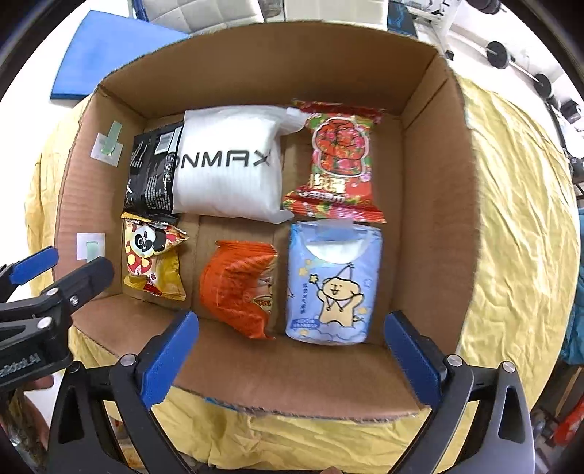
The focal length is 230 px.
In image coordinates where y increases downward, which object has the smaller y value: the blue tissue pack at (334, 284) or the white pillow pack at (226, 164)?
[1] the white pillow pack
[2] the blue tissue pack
1
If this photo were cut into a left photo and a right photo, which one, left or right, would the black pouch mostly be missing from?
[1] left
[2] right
2
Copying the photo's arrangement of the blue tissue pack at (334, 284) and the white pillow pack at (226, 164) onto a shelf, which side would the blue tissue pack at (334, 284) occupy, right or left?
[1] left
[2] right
2
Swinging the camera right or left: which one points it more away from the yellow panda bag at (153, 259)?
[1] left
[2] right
2
